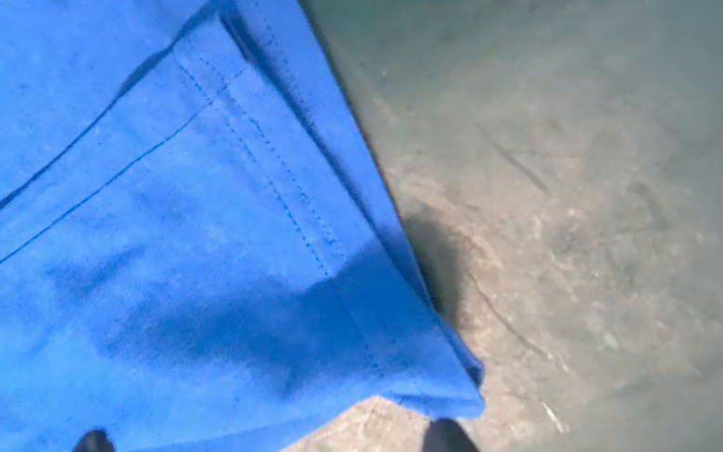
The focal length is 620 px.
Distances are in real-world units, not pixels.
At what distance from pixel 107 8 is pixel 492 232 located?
12.9cm

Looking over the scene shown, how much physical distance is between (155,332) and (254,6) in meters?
0.100

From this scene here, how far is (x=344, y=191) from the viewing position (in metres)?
0.185

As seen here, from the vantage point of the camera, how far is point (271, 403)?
0.200m

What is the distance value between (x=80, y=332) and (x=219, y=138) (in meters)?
0.076

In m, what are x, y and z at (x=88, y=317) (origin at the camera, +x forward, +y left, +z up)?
(0.194, 0.088, -0.027)

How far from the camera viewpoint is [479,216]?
190mm

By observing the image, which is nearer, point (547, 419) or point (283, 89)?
point (283, 89)

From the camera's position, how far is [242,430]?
0.680 feet

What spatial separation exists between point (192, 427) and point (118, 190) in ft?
0.250

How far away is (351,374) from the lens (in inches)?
7.84

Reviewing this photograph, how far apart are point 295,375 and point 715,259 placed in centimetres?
12.1

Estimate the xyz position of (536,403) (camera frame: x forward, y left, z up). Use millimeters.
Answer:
(208, -49, -47)

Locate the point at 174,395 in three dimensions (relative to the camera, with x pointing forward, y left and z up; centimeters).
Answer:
(20.1, 6.1, -5.0)

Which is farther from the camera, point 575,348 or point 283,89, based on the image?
point 575,348

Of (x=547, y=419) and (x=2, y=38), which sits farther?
(x=547, y=419)

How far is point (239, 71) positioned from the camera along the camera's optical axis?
0.570 feet

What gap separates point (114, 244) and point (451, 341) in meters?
0.107

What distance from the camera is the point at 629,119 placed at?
0.181 meters

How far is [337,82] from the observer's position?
0.583ft

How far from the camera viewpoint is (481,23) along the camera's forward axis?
6.80 inches
